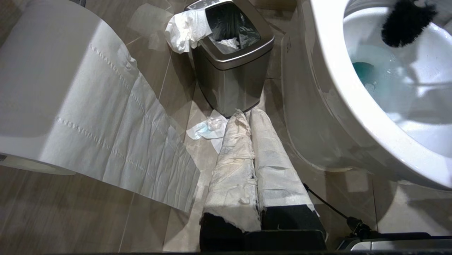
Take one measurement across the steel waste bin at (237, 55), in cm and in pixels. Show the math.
Real span ≈ 21.6 cm
Edges: (192, 60), (271, 53)
Apparent span = √((271 - 192)² + (60 - 53)²) = 79 px
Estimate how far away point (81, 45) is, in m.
0.145
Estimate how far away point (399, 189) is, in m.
0.706
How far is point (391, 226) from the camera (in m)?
0.669
